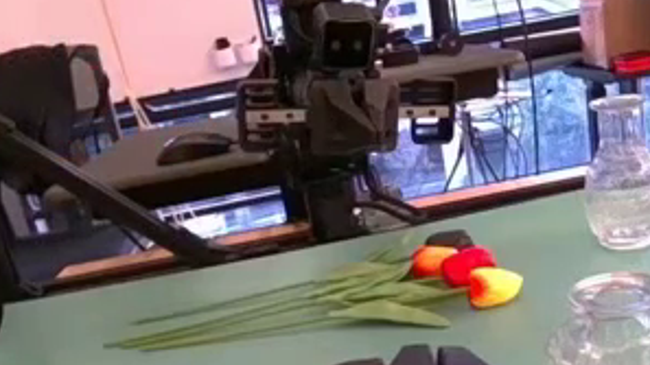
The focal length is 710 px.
Give me the depth of the surface at (570, 86). (Unit: cm) A rough figure will do. Digits only. 336
If you stretched a string from the surface at (121, 7) straight to the surface at (250, 344), how long would it be, in cm? A rough figure will do. Digits only. 299
What's the distance to the surface at (314, 307) from the camera position, in cm? A rough figure will do. Digits only. 62
Which has the larger distance to the camera, the surface at (88, 62) or the surface at (250, 344)? surface at (88, 62)
In three-dimensional space, how far apart are the surface at (314, 307) and the surface at (213, 344), in cm? A rough figure will do. Digits only. 9
How far are the surface at (88, 62) and the surface at (570, 86) from each other, in cm? A rough figure will do. Digits only. 213
How far does the surface at (121, 7) lie from the point of view of this shot, in cm? A rough figure will do. Digits only. 331
